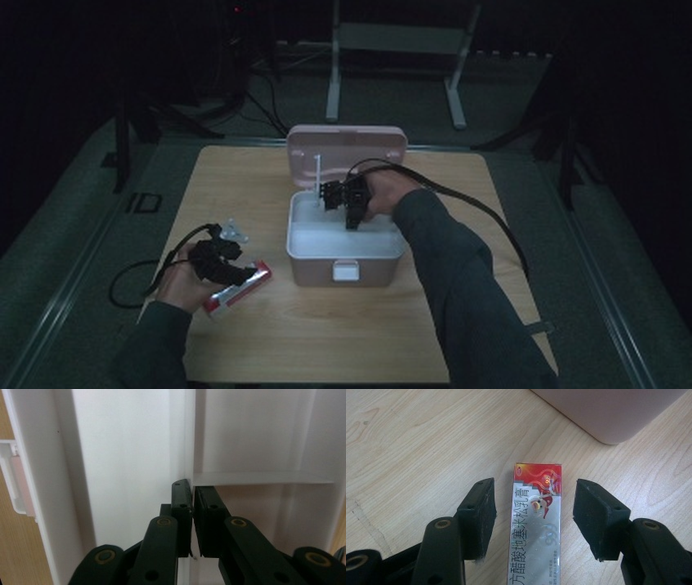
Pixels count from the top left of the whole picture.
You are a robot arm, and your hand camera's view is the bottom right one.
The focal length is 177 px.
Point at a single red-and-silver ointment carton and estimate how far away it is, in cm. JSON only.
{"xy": [536, 527], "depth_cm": 13.6}
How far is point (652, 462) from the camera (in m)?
0.16
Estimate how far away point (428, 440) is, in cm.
18.5
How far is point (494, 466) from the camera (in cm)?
17.4
